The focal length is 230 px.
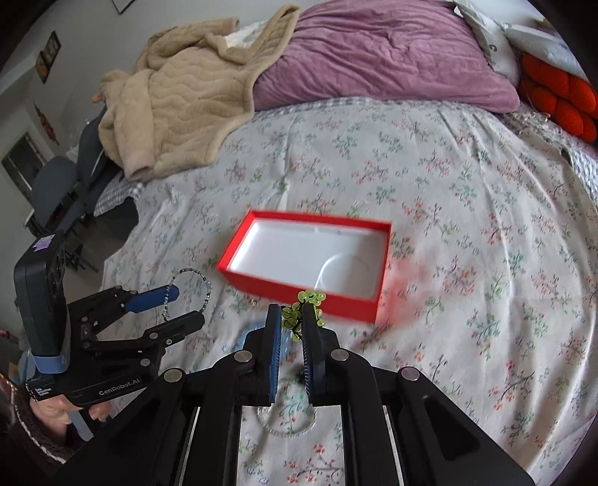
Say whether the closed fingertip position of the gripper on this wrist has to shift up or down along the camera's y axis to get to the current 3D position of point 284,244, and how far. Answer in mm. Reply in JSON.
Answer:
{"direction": "up", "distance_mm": 47}

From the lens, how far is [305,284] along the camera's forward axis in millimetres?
237

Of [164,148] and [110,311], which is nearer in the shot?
[110,311]

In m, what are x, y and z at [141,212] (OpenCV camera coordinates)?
(-0.511, -0.138, 0.650)

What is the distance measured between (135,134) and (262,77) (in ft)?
1.50

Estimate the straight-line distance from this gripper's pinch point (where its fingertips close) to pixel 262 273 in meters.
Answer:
0.13

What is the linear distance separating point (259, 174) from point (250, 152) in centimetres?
6.3

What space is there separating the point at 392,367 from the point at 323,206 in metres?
0.24

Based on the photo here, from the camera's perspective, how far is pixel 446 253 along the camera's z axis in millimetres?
235

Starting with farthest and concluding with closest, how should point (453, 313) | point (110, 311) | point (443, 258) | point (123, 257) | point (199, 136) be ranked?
point (199, 136) → point (123, 257) → point (443, 258) → point (453, 313) → point (110, 311)

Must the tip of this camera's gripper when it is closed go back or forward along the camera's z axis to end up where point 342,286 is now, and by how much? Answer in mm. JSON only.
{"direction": "forward", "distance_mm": 94}

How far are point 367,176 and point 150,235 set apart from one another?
1.603 feet

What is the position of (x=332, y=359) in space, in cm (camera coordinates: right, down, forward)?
(1.5, 3.9, 7.8)

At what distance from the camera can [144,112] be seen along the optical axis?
0.58 metres

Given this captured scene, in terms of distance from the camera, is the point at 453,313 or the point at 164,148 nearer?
the point at 453,313

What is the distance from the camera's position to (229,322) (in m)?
0.27

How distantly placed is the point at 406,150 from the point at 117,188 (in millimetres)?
1099

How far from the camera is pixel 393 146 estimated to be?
0.34 meters

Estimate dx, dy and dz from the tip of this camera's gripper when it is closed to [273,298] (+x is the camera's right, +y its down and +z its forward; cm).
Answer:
(-2.4, 1.7, 13.8)

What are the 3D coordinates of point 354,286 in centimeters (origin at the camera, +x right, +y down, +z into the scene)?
(6.0, 3.2, 21.7)

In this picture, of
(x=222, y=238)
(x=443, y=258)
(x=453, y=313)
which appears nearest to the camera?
(x=453, y=313)

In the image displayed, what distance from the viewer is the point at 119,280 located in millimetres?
419

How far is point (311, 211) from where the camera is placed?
13.20 inches

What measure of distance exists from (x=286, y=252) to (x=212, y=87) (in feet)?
2.02

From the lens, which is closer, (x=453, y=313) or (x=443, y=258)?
(x=453, y=313)

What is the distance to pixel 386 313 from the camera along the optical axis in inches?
8.91

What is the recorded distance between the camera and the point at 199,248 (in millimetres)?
365
